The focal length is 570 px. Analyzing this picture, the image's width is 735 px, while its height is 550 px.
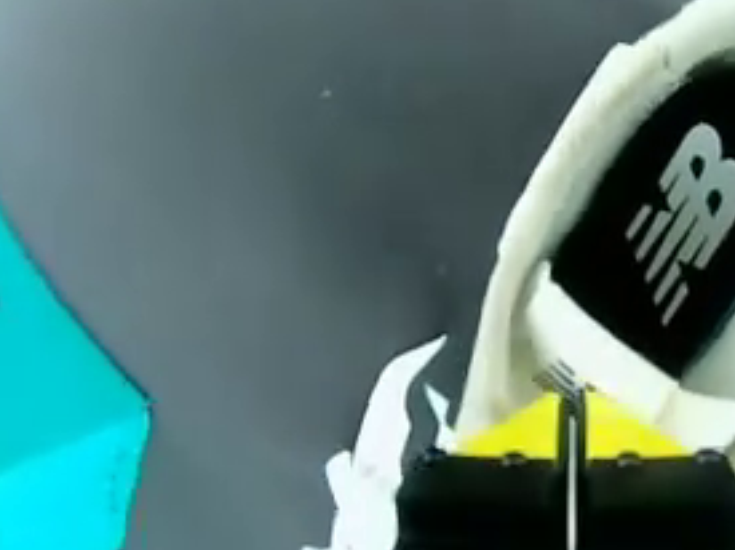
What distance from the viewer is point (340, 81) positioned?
230mm

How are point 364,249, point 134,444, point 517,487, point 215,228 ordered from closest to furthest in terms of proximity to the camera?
point 517,487, point 364,249, point 215,228, point 134,444

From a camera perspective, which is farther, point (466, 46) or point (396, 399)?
point (396, 399)

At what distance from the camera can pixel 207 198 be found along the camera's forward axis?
0.855ft

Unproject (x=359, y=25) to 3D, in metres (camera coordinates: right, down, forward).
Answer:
(-0.008, -0.104, 0.225)

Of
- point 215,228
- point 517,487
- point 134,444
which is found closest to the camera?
point 517,487

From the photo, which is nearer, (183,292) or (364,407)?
(364,407)

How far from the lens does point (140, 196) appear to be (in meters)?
0.277

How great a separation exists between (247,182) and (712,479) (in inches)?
8.72

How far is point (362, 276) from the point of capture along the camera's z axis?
235 mm

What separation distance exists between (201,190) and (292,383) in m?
0.097

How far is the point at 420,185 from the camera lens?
222 millimetres

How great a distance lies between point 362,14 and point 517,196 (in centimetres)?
10.3

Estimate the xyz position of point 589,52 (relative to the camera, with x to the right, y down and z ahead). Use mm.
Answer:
(83, -86, 192)

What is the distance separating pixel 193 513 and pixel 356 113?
23.3 cm

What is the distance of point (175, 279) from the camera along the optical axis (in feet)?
0.894

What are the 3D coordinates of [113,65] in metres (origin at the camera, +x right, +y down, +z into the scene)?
(-0.153, -0.106, 0.282)

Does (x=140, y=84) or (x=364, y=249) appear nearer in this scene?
(x=364, y=249)

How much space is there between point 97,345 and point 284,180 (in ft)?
0.525

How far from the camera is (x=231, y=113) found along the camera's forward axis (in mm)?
252

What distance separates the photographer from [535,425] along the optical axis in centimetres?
9.5

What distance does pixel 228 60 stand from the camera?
0.251 metres
